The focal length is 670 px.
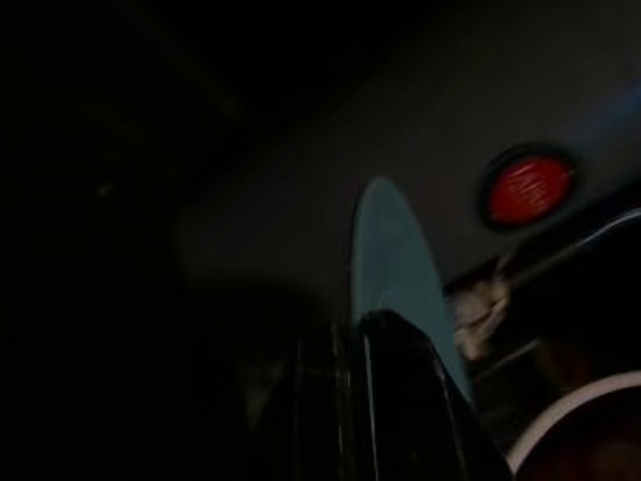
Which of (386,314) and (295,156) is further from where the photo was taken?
(295,156)

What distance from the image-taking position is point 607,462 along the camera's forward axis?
26.40 inches

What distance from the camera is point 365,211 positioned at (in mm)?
172

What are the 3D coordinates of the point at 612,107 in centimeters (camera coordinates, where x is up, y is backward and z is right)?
(5.7, -28.8, 12.5)

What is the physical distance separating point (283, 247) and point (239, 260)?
0.077 ft

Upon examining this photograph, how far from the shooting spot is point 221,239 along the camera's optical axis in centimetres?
32.9

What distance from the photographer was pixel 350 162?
30.8cm

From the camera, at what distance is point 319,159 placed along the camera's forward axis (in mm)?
316

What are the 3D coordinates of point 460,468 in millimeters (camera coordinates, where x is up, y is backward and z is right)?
(-25, -74, 15)

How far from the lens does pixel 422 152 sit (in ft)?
0.978

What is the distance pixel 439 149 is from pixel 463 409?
0.223 m

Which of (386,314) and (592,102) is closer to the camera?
(386,314)

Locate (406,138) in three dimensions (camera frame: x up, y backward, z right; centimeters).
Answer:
(4.6, -30.0, 3.8)

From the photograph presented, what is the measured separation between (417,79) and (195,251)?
13.6 cm

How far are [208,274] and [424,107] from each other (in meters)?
0.131

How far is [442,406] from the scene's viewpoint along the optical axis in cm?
8.4

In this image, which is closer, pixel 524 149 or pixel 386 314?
pixel 386 314

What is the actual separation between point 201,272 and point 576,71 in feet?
0.638

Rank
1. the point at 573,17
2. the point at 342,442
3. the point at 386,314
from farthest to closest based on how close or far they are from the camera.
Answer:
the point at 573,17 → the point at 386,314 → the point at 342,442

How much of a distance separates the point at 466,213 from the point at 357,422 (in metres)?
0.236

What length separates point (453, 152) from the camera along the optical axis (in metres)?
0.296

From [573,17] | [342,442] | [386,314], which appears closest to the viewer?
[342,442]

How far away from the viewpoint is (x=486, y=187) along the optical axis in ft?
0.987
